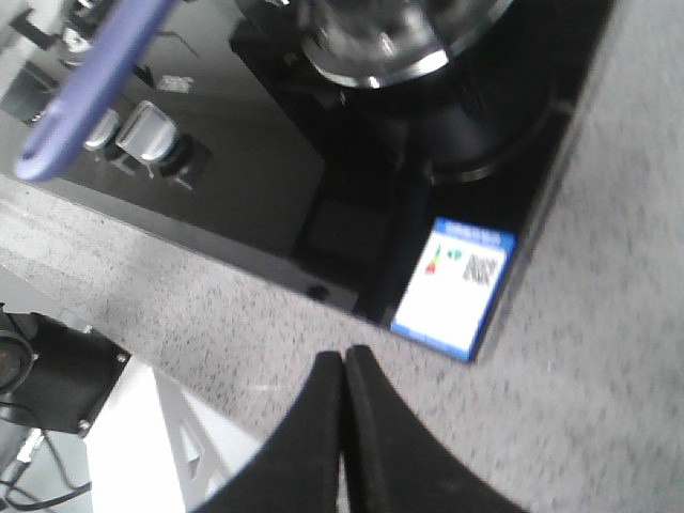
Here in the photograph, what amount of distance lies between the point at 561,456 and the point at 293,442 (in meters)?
0.19

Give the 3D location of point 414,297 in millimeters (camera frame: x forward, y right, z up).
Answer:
(288, 37, -29)

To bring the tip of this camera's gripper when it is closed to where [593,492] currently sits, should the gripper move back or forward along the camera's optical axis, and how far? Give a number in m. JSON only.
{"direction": "forward", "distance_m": 0.099}

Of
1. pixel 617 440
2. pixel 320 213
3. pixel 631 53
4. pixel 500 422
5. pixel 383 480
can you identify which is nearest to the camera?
pixel 383 480

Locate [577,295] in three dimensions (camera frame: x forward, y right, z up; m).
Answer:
(0.251, 0.110, -0.024)

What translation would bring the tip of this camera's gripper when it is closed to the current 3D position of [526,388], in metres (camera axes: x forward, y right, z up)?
(0.127, 0.083, -0.035)

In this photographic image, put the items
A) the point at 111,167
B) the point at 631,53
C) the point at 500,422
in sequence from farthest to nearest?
the point at 111,167
the point at 631,53
the point at 500,422

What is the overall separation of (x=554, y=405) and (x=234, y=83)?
0.36 metres

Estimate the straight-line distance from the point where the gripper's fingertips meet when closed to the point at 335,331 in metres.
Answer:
0.19

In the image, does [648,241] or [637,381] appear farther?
[648,241]

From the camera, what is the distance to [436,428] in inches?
10.10

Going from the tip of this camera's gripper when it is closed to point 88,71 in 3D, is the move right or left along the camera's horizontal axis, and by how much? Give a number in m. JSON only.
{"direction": "left", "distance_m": 0.116}

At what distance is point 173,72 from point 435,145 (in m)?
0.32

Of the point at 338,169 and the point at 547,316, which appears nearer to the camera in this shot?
the point at 547,316

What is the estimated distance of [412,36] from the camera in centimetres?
35.7

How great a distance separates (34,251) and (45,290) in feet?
0.19

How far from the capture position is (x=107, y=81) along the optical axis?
23.3 centimetres

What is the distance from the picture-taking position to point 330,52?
393mm

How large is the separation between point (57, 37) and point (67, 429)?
1.626ft

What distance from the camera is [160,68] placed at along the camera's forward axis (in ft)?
1.76

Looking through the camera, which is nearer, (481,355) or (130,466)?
(481,355)

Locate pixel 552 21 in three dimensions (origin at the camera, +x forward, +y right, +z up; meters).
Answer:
(0.321, 0.125, 0.136)

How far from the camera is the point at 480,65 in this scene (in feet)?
1.09

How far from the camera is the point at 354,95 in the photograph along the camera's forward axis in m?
0.38

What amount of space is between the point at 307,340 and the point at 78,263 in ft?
0.87

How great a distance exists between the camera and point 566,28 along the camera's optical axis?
0.31 m

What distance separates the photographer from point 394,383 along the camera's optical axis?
276 millimetres
